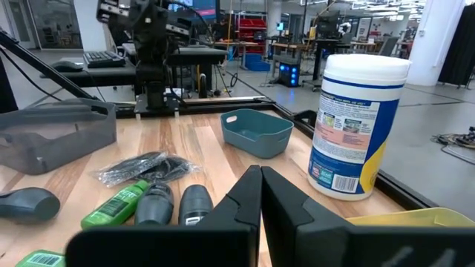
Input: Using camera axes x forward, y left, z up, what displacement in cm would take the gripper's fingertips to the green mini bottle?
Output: (19.6, 16.6, -7.9)
